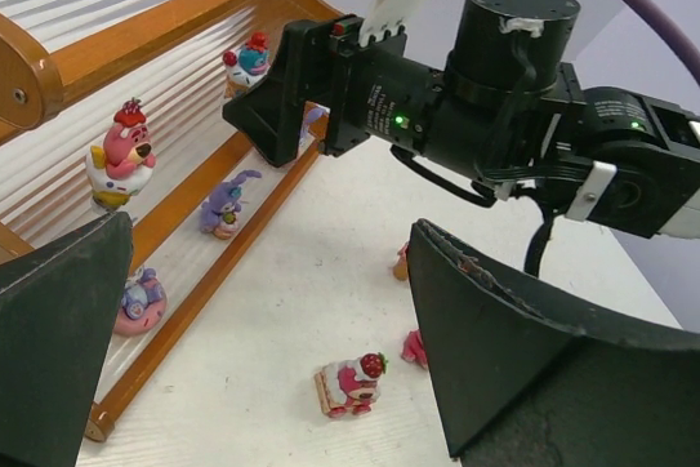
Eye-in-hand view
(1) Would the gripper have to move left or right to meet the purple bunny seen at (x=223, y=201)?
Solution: left
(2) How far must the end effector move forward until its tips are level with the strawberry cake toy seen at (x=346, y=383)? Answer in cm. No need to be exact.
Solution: 6
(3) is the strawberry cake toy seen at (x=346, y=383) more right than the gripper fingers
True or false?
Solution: true
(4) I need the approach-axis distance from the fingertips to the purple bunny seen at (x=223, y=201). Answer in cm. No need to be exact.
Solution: 22
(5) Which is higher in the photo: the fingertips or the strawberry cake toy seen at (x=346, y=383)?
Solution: the fingertips
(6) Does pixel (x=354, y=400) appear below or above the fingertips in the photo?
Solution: below
